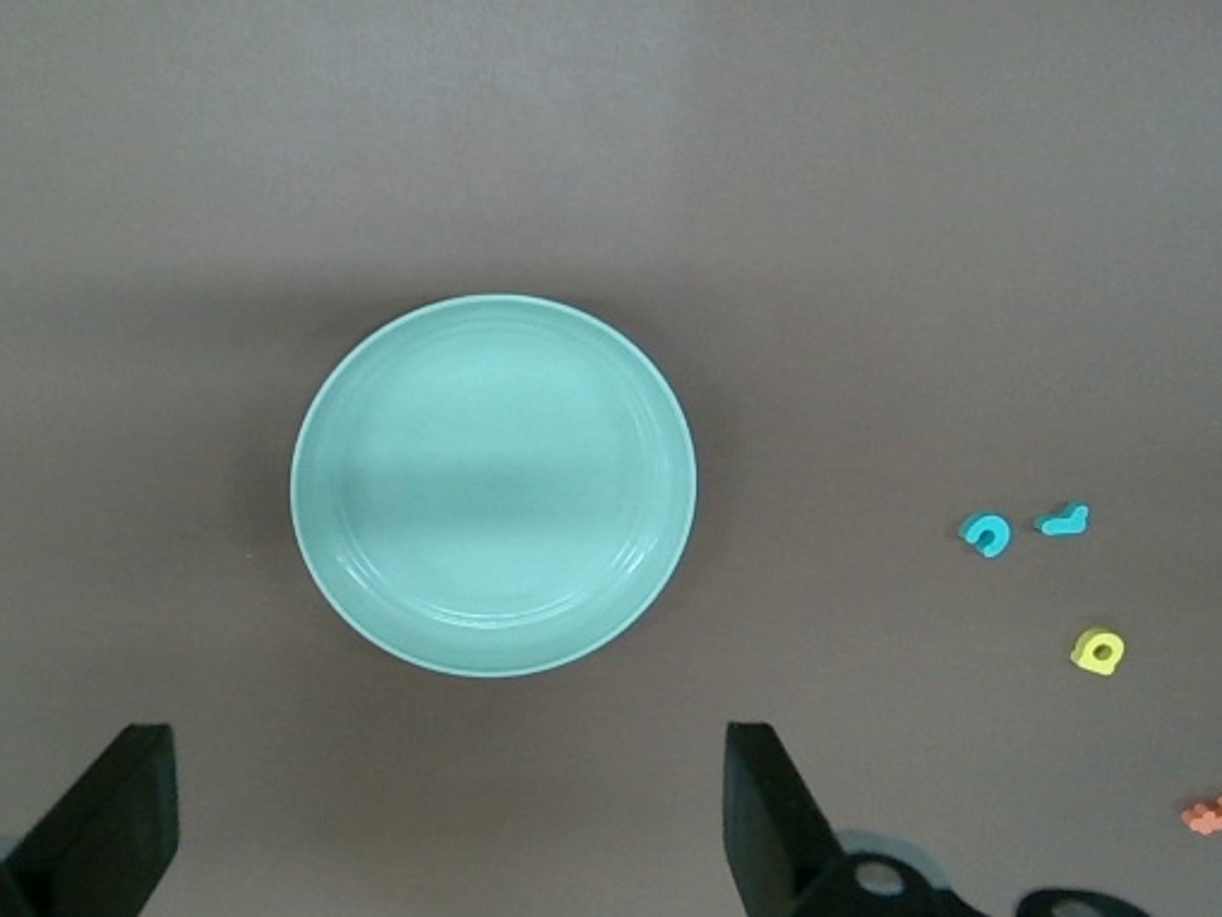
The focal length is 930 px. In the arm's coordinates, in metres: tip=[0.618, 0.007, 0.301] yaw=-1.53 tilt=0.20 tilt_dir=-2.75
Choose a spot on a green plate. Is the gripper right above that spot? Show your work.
Green plate: at (495, 464)
Where the gripper would land: (447, 352)
Offset right in the image ≈ 0.023 m
Offset up in the image ≈ -0.060 m
Image right, in the arm's axes = (cos(yaw), sin(yaw)) = (cos(-1.53), sin(-1.53)) = (0.041, -0.999)
Image up, in the arm's axes = (-sin(yaw), cos(yaw)) = (0.999, 0.041)
Move = offset right × image right + offset up × image up = 0.023 × (0.041, -0.999) + (-0.060) × (0.999, 0.041) = (-0.059, -0.025) m
Goal = tip + move = (0.618, 0.007) + (-0.059, -0.025) = (0.559, -0.018) m
Distance to move = √((-0.059)² + (-0.025)²) = 0.064 m
Lined up (within 0.02 m)? 0.064 ≥ 0.02, so no
